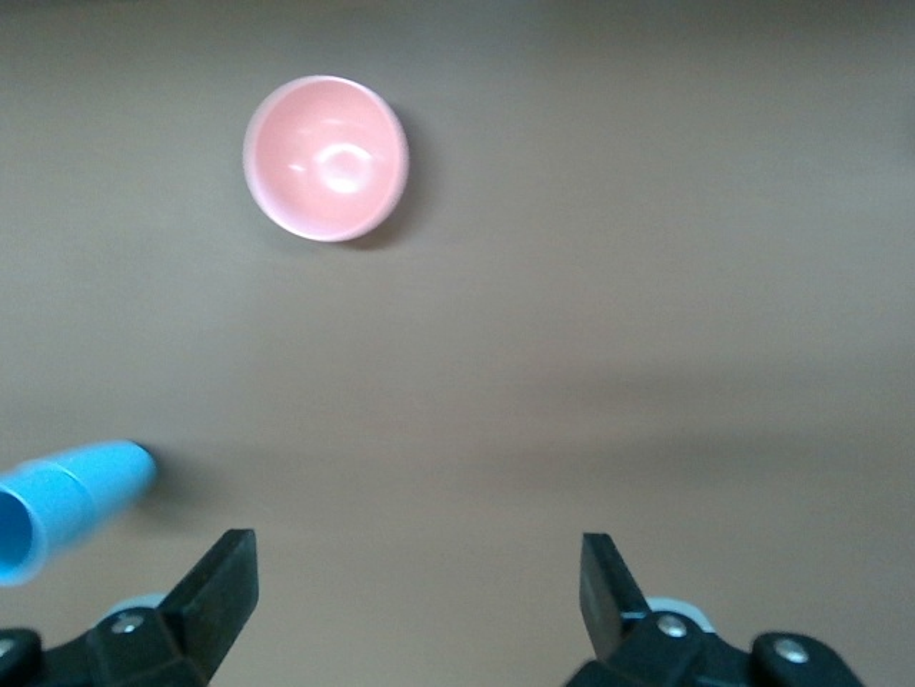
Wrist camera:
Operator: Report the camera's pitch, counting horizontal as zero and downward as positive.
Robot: 82 deg
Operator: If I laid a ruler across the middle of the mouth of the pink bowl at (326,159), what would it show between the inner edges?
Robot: 127 millimeters
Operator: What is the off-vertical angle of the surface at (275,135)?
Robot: 35 deg
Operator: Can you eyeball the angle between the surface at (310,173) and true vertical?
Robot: 72 deg
